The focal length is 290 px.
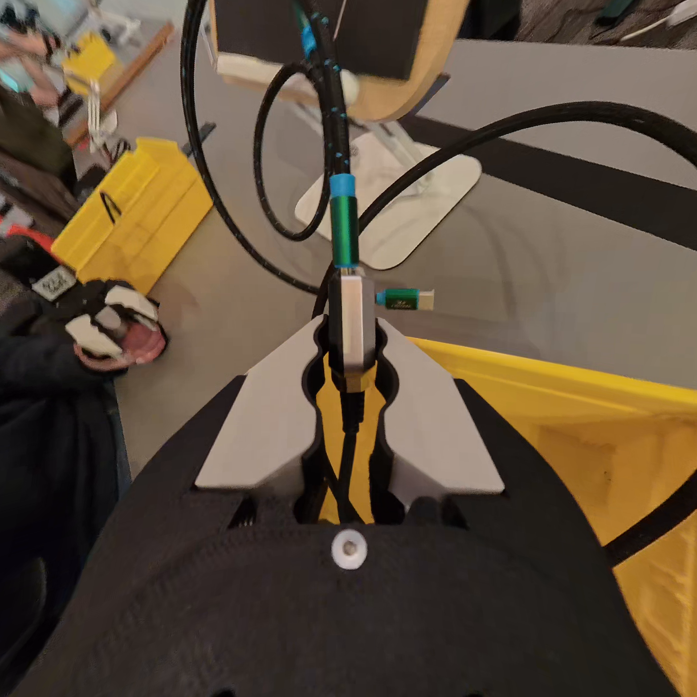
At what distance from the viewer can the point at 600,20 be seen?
3.840 ft

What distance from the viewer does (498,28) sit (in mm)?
1315

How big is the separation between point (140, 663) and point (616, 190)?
0.390 metres

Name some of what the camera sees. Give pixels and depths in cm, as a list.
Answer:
- yellow bin [565,433]: 20.6 cm
- loose green plug [405,299]: 14.9 cm

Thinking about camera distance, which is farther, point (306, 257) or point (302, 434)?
point (306, 257)

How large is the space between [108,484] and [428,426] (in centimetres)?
54.3

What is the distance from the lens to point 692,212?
228mm

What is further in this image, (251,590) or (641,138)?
(641,138)

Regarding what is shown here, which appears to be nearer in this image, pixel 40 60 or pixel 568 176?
pixel 568 176

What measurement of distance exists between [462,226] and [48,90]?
8.831 feet

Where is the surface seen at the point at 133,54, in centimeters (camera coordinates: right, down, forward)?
(-104.8, -143.5, 142.7)

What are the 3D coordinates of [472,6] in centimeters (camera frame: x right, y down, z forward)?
(57.4, -158.1, 135.1)

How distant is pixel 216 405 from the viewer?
0.083 m

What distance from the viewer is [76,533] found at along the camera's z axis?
396 mm

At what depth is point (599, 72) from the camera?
0.311 m

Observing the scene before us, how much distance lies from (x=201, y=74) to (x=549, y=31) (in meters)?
1.500

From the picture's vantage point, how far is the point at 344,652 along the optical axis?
0.039 metres

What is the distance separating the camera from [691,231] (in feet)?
0.735
